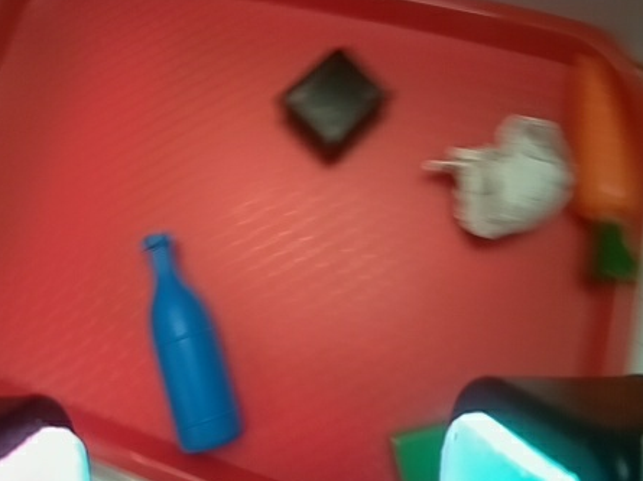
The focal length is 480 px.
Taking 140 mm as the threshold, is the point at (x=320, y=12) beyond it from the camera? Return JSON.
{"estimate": true}

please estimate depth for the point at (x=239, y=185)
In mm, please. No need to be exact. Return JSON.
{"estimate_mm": 275}

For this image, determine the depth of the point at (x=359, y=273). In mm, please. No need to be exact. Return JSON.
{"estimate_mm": 268}

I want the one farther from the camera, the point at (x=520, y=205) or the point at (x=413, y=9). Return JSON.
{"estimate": "point at (x=413, y=9)"}

